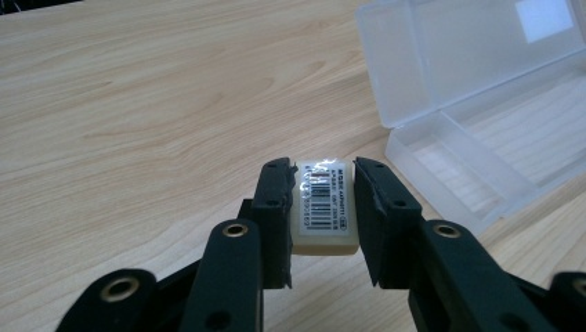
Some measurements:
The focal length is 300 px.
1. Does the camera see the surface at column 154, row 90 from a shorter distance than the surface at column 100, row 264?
no
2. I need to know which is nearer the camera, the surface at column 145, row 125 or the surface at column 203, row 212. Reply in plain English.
The surface at column 203, row 212 is the nearer one.
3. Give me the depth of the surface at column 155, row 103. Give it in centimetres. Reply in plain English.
22.5 cm from the camera.
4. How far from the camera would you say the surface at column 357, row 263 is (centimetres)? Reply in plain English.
It's 15.0 cm away.
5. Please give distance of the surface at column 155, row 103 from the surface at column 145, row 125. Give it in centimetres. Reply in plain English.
~2.4 cm
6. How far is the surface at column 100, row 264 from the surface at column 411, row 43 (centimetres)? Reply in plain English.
21.2 cm or so.
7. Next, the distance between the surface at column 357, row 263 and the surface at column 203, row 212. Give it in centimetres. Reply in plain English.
Approximately 8.7 cm.
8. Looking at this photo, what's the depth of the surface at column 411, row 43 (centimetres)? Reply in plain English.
It's 18.3 cm away.
